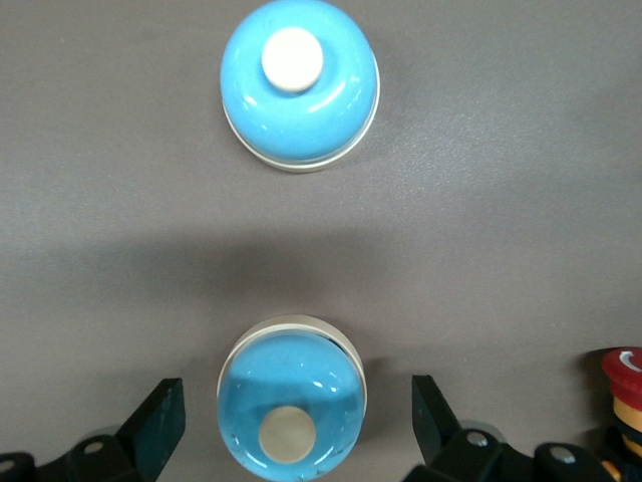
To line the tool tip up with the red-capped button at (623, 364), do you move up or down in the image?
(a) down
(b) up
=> (b) up
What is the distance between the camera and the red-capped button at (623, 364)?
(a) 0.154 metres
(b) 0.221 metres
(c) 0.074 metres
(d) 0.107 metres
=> (a) 0.154 metres
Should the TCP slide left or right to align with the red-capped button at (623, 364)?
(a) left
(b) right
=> (b) right
